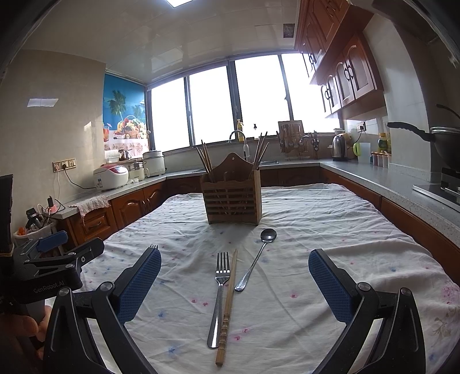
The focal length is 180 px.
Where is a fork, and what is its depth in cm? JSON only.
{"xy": [222, 269], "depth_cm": 28.0}
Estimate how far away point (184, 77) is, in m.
2.041
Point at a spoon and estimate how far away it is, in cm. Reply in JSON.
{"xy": [269, 234], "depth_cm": 36.4}
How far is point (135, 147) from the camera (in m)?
2.066
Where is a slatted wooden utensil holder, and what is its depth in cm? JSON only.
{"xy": [233, 199], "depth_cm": 45.3}
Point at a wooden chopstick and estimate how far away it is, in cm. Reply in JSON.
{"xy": [229, 300], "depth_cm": 21.0}
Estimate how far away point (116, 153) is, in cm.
165.4
